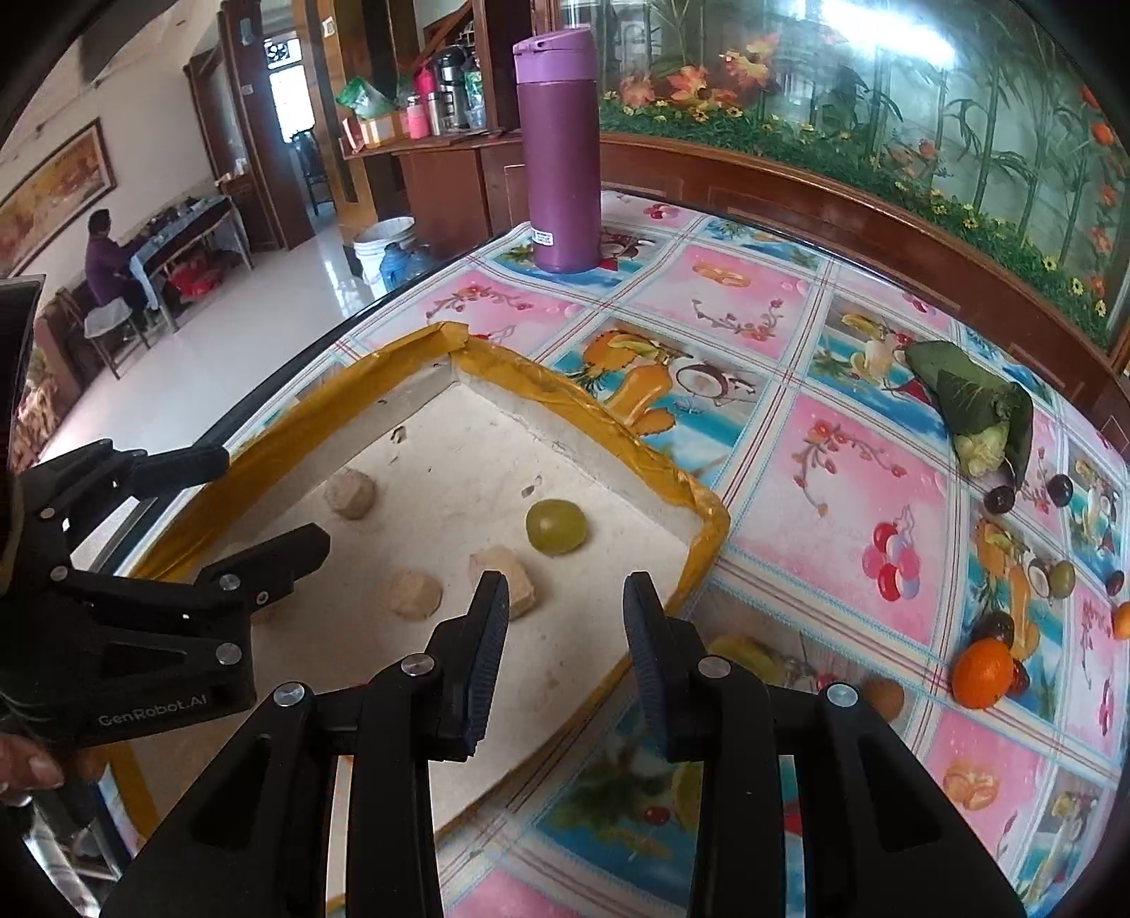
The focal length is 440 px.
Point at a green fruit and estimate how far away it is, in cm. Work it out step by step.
Pixel: (555, 527)
Edges: (526, 530), (586, 522)
Apparent span = √((586 − 526)² + (530 − 522)²) = 61 px
True span ≈ 2.5 cm
Distance from the camera = focal length × true span ÷ apparent span = 440 × 2.5 ÷ 61 = 18.0 cm
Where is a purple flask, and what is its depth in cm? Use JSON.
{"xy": [574, 135], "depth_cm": 26.2}
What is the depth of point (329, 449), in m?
0.21
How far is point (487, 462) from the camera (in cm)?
22.0
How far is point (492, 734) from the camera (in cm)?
14.3
